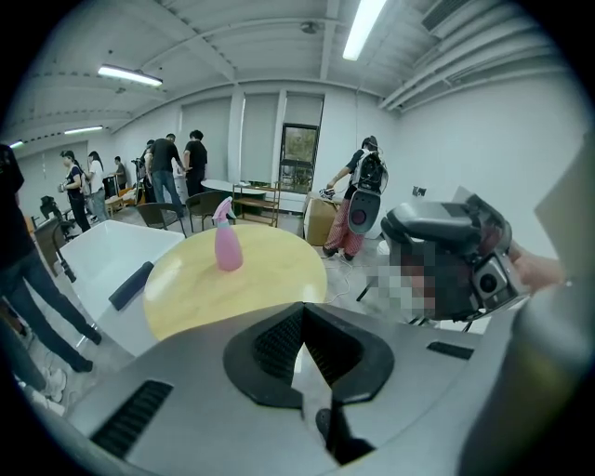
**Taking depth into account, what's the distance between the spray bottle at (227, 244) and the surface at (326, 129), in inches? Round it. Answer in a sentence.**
As the crow flies, the spray bottle at (227, 244) to the surface at (326, 129) is 107 inches.

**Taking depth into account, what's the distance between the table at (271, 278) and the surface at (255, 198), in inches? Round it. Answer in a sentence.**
As the crow flies, the table at (271, 278) to the surface at (255, 198) is 79 inches.

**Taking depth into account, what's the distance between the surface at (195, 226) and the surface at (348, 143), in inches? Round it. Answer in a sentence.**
As the crow flies, the surface at (195, 226) to the surface at (348, 143) is 116 inches.

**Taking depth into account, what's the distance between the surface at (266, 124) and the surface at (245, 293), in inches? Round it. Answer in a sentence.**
As the crow flies, the surface at (266, 124) to the surface at (245, 293) is 118 inches.

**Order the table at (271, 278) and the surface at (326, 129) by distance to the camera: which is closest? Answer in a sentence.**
Measured from the camera, the closer of the table at (271, 278) and the surface at (326, 129) is the table at (271, 278).

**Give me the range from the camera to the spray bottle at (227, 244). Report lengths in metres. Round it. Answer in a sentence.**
The z-distance from the camera to the spray bottle at (227, 244) is 0.35 metres.

